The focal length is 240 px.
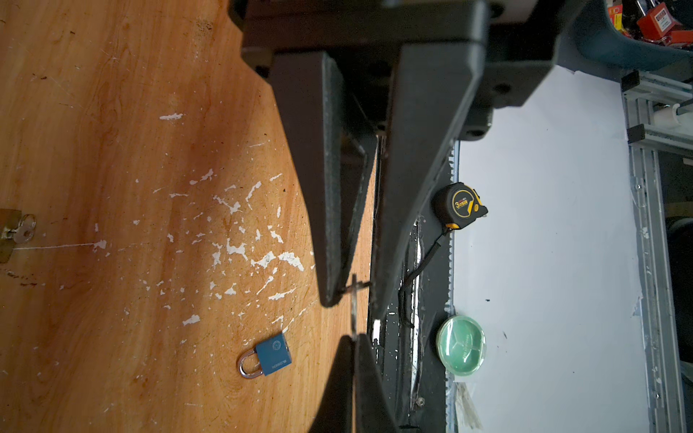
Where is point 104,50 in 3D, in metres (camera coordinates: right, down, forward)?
(-0.336, -0.199, 0.328)

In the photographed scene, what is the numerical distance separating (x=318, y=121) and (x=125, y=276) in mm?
369

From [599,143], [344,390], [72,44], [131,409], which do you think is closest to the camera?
[344,390]

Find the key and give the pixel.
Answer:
(354, 303)

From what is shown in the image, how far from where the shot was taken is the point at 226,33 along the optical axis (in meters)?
0.362

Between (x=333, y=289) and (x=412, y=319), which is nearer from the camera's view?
(x=333, y=289)

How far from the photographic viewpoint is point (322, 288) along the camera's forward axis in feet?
0.287

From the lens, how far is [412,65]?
0.200 ft

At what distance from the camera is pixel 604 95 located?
490 mm

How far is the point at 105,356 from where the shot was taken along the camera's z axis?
286 mm

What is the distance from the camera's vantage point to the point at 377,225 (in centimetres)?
7.6

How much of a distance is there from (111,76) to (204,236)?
0.779 feet

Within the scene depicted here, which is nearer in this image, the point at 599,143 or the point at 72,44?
the point at 72,44

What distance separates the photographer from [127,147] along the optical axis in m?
0.319

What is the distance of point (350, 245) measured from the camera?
100 millimetres

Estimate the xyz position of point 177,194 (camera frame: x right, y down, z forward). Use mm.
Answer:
(-233, -17, 323)

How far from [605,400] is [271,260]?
583 mm

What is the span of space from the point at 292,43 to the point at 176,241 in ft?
1.100
